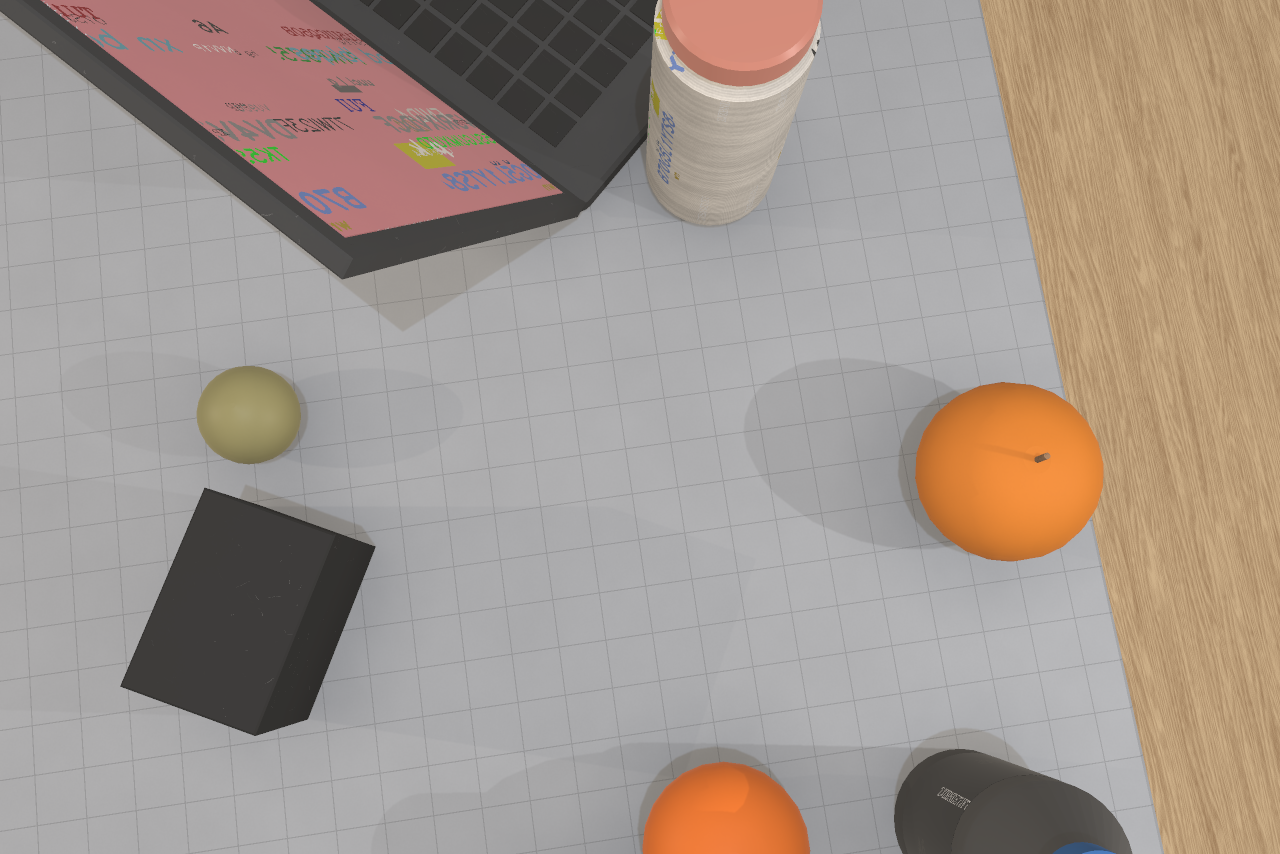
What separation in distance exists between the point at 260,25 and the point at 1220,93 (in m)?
1.318

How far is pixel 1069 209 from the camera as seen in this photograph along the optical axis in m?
1.362

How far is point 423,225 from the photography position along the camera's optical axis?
1.260 feet

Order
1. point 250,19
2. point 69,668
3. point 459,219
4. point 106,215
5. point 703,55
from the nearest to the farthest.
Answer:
point 703,55 < point 459,219 < point 250,19 < point 69,668 < point 106,215

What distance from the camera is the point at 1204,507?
4.270ft

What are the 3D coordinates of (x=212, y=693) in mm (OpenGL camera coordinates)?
(-159, -99, -412)

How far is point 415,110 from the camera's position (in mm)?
477

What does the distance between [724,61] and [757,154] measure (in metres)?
0.074

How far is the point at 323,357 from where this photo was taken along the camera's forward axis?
1.668 ft

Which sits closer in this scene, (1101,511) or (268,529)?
(268,529)

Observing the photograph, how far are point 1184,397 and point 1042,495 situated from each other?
3.343 ft

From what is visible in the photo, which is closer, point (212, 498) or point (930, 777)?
point (212, 498)

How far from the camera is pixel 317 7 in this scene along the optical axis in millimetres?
515

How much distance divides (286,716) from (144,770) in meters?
0.084

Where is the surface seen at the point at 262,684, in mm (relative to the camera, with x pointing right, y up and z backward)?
(-141, -96, -413)

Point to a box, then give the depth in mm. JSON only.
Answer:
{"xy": [248, 616], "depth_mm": 417}

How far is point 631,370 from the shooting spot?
1.673 feet

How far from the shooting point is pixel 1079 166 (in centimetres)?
137.2
